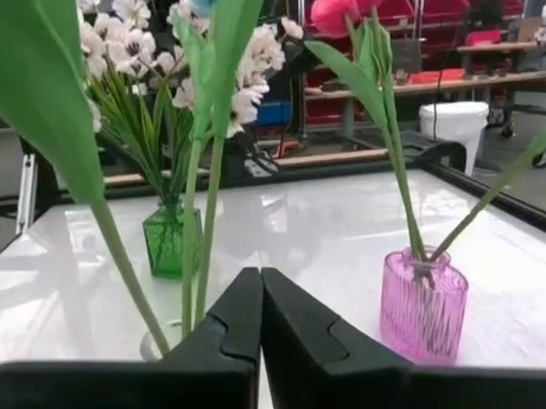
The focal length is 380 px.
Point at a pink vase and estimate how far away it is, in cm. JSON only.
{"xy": [424, 305], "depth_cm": 28.3}
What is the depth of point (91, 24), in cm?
31.0
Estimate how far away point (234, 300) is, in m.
0.082
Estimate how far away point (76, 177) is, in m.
0.088
